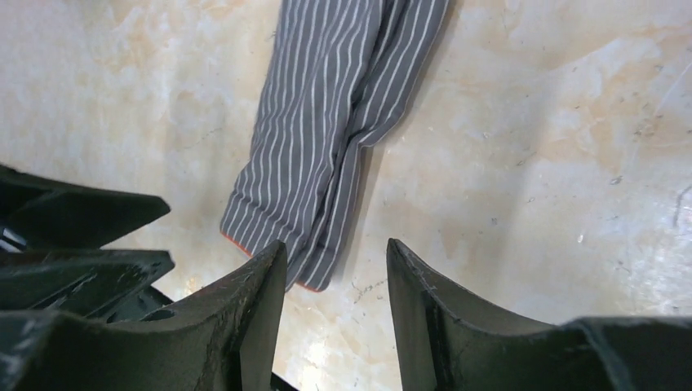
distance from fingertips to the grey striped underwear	10 cm.
